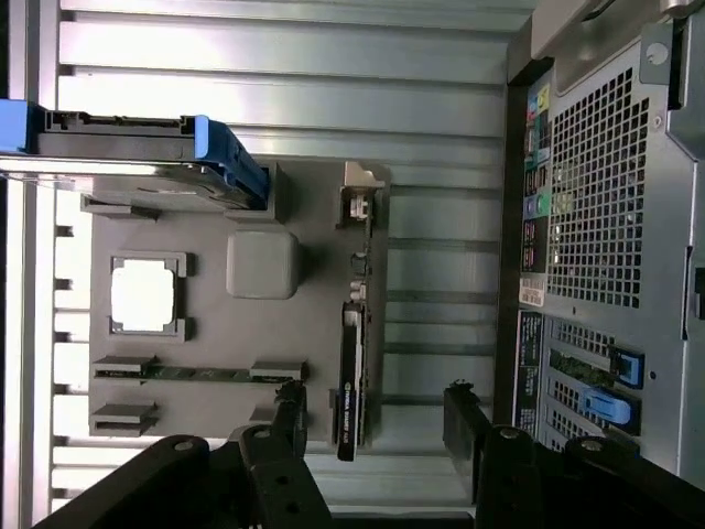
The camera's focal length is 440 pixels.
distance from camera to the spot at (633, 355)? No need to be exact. Close to 19 cm.
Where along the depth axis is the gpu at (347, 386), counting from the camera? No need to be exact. It's about 25 cm away.
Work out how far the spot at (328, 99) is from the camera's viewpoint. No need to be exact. About 32 cm.
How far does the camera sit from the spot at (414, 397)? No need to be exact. The camera is 33 cm from the spot at (414, 397).
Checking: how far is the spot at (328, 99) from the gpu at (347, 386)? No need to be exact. Close to 21 cm.
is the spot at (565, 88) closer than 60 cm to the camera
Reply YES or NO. YES
